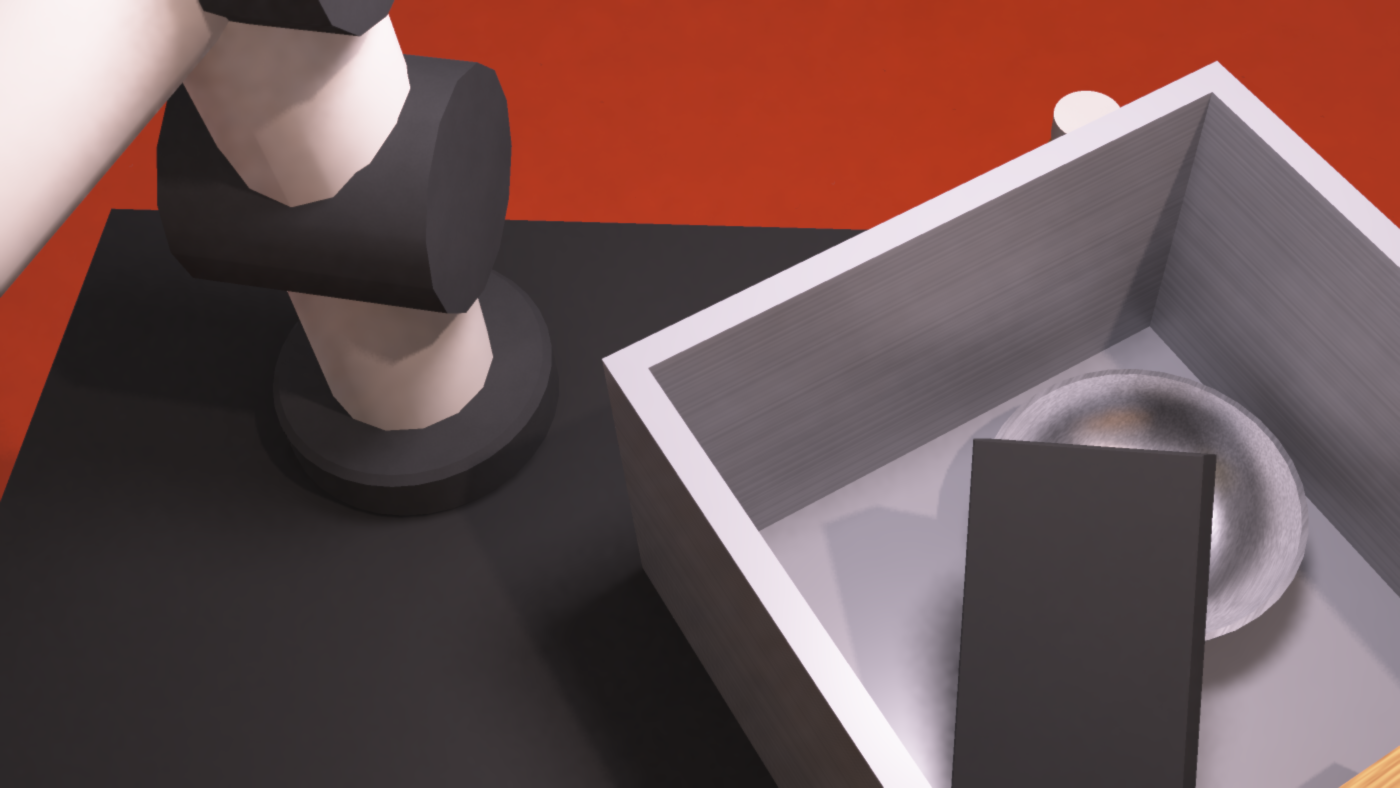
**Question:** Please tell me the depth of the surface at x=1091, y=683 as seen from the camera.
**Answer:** I'd say 63.8 centimeters.

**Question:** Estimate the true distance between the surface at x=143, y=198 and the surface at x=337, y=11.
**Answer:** Roughly 137.1 centimeters in a straight line.

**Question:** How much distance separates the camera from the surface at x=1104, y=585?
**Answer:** It's roughly 63.7 centimeters from the lens.

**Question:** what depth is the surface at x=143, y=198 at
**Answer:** Approximately 181.4 centimeters.

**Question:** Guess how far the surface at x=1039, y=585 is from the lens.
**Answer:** About 64.8 centimeters from the camera.

